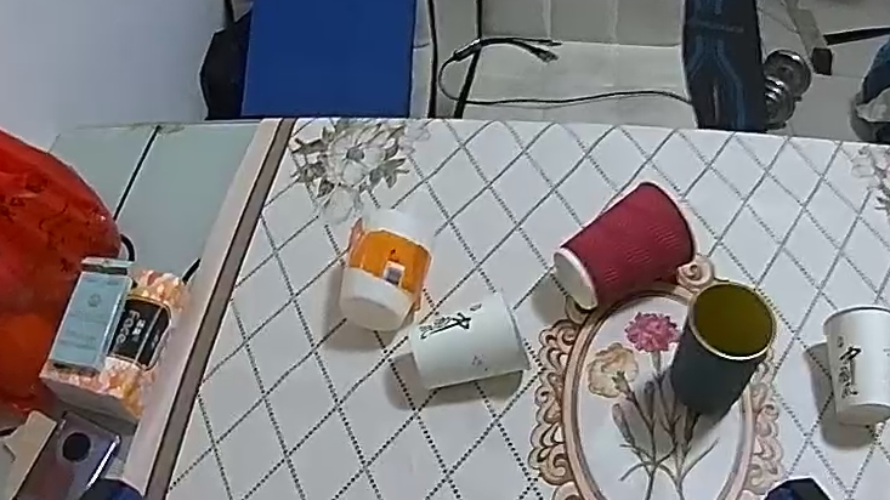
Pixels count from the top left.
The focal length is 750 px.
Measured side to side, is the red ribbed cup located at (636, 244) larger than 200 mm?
nope
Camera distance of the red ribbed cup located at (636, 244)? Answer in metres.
approx. 0.649 m
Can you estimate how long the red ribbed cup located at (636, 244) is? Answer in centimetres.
approx. 12.7 cm
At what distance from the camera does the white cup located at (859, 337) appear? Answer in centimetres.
approx. 58.1 cm
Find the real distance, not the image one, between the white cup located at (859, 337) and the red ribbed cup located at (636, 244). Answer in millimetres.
approx. 220 mm
